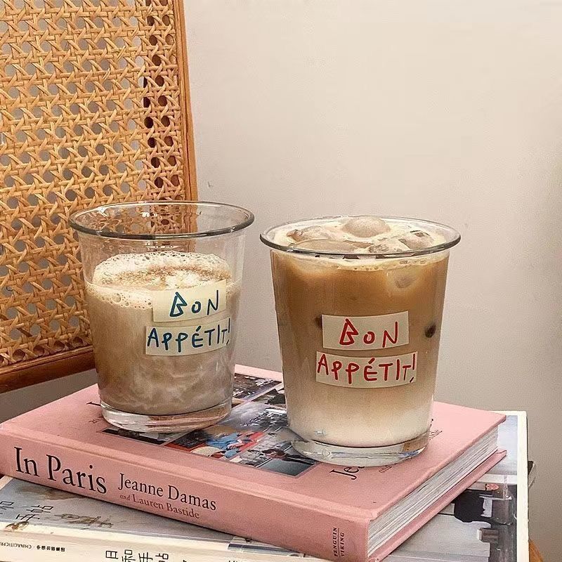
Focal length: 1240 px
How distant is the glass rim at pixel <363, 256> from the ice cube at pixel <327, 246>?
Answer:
23mm
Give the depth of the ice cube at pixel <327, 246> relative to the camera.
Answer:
545mm
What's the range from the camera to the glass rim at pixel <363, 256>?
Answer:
529mm
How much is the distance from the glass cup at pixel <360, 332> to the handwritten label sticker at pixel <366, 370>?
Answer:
17mm
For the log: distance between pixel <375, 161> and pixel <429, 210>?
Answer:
46mm
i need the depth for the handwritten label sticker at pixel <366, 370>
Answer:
544mm
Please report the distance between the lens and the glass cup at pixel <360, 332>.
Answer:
541mm
